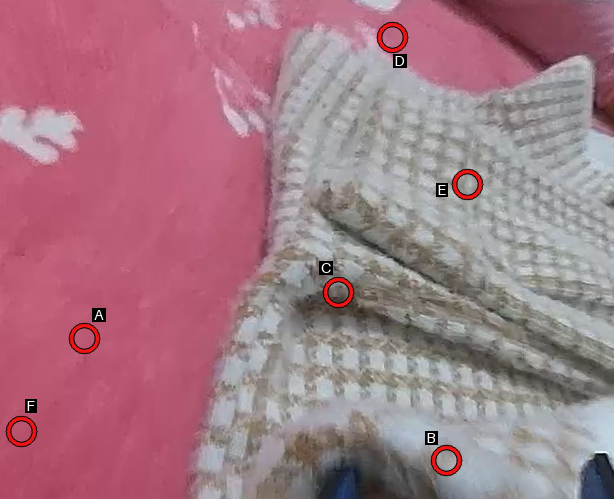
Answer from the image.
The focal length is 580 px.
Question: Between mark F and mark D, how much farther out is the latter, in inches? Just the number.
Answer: 11.3

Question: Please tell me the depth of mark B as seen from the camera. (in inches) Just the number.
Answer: 4.8

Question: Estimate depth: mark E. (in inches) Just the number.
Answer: 10.3

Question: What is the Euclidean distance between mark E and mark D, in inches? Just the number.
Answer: 8.5

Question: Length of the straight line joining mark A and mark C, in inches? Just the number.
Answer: 3.5

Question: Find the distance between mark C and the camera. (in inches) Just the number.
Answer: 7.9

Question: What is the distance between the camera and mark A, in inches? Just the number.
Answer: 6.5

